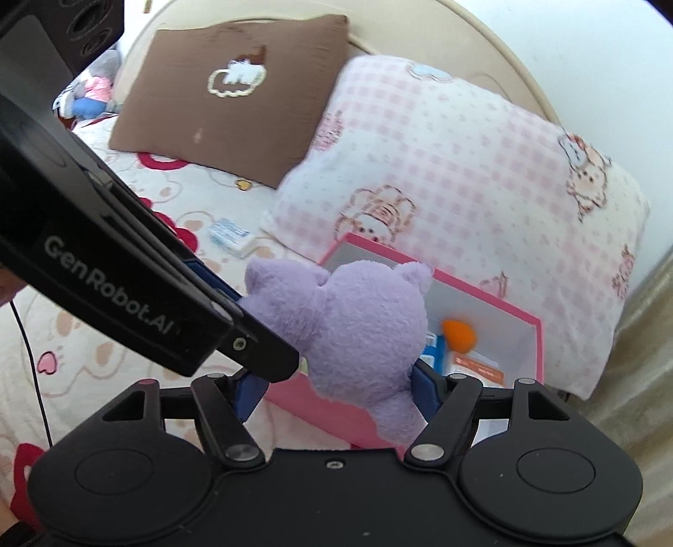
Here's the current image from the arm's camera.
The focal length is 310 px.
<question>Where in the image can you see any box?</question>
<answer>534,336</answer>
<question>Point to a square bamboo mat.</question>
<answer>There isn't a square bamboo mat in this view.</answer>
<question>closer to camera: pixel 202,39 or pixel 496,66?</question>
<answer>Pixel 496,66.</answer>
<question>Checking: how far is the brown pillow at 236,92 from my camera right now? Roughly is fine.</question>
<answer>0.49 metres.</answer>
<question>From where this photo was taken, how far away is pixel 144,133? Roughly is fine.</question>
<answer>0.59 metres.</answer>
